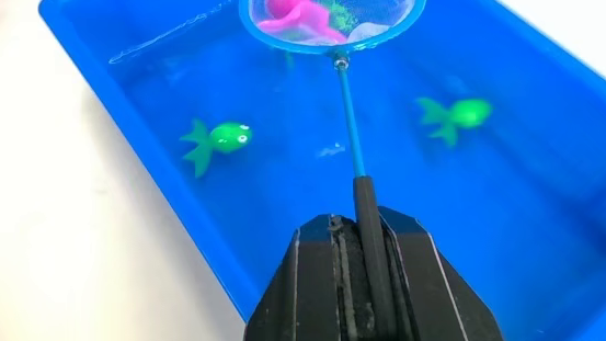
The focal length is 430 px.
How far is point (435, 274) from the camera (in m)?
0.066
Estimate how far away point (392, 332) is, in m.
0.063
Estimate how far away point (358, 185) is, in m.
0.094
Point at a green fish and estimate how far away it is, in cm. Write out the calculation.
Location: (229, 137)
Endpoints: (183, 158), (234, 122)
Span in pixels = √((234 - 183)² + (158 - 122)²) = 62 px
Real span ≈ 3.5 cm
Distance = focal length · real span / span in pixels = 430 · 3.5 / 62 = 24.3 cm
